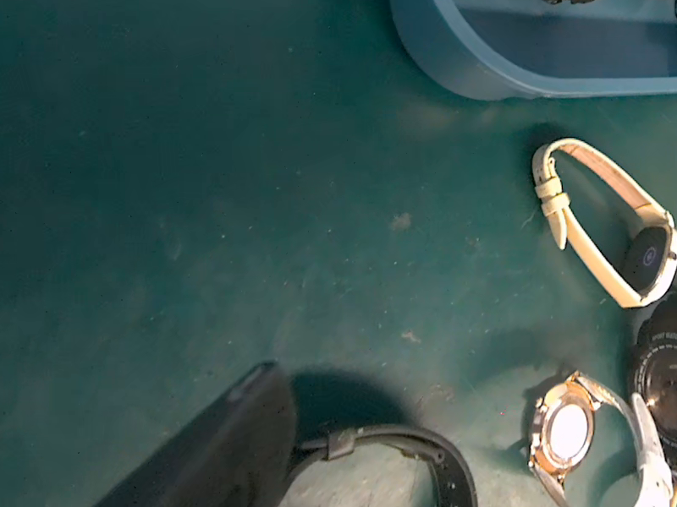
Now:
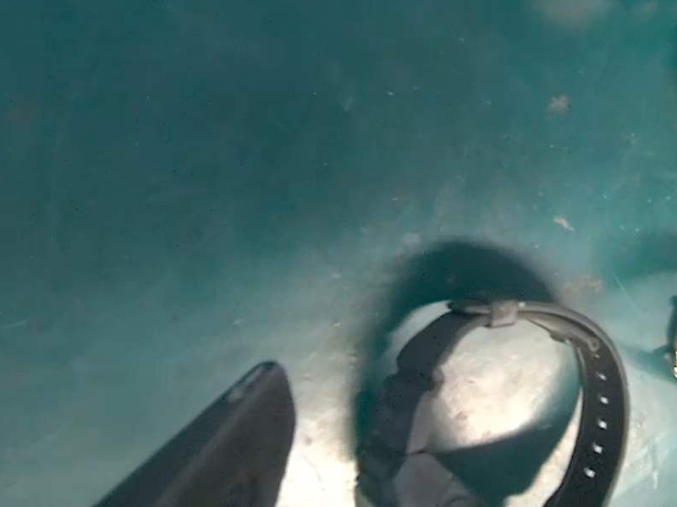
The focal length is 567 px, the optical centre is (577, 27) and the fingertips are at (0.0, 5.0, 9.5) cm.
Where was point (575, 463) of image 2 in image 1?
out of view
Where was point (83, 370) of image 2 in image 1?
out of view
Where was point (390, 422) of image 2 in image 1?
out of view
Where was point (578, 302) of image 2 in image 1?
[428, 414]
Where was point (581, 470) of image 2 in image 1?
out of view
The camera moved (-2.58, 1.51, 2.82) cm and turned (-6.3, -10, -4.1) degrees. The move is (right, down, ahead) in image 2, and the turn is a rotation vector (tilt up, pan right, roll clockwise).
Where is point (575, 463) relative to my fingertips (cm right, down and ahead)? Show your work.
In image 1: out of view, so can't triangulate
Depth by eye ≈ 18.2 cm
Right of the camera ≈ -0.1 cm
Down from the camera ≈ 13.1 cm
From the fingertips = (right, down, depth) - fingertips = (-0.1, 13.1, 18.2) - (0.0, 5.0, 9.5) = (-0.1, 8.1, 8.7) cm
Would closing now pinch that exact spot? no
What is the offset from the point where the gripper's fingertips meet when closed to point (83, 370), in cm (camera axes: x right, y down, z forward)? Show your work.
In image 1: out of view, so can't triangulate
Depth by eye ≈ 13.9 cm
Right of the camera ≈ -12.2 cm
Down from the camera ≈ 7.9 cm
From the fingertips = (right, down, depth) - fingertips = (-12.2, 7.9, 13.9) - (0.0, 5.0, 9.5) = (-12.2, 2.9, 4.4) cm
Would closing now pinch that exact spot? no
